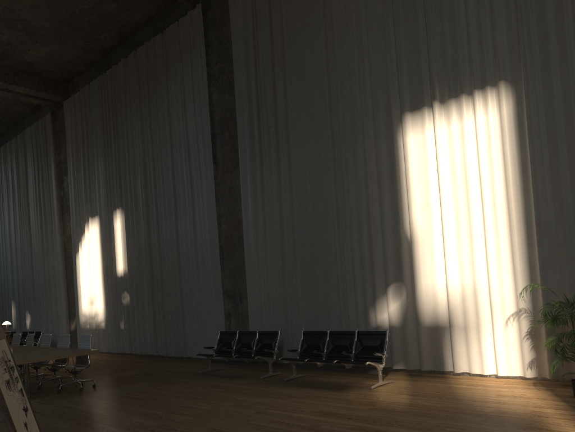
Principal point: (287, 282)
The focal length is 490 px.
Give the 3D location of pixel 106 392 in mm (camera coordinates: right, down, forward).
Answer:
(-3249, 1961, 8854)

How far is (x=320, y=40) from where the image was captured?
31.4 ft

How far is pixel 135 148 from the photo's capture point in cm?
1414

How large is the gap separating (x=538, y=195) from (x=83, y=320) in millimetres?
14278

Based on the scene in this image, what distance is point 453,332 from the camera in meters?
7.86

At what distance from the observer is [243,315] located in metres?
11.5

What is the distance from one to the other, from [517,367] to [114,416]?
5.87 m

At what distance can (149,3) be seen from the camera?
42.4ft

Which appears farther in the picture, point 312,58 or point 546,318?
point 312,58

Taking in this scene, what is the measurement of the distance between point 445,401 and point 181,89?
33.2 ft

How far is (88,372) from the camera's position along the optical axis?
11797 mm

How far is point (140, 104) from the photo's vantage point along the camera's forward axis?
1381 centimetres

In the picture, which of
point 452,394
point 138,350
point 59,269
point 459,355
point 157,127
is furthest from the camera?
point 59,269

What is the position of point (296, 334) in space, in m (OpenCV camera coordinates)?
(0.18, 1.07, 10.22)

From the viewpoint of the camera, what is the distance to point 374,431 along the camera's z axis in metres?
5.28

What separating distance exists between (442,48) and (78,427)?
7818mm

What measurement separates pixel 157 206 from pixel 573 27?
33.4ft

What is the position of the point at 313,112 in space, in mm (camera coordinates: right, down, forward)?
(514, -3343, 9717)

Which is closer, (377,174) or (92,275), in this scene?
(377,174)

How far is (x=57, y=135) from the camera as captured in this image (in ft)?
58.6

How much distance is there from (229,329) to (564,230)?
295 inches

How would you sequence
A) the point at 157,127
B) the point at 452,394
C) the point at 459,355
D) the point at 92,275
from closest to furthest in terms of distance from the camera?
the point at 452,394
the point at 459,355
the point at 157,127
the point at 92,275

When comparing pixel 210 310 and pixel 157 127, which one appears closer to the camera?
pixel 210 310
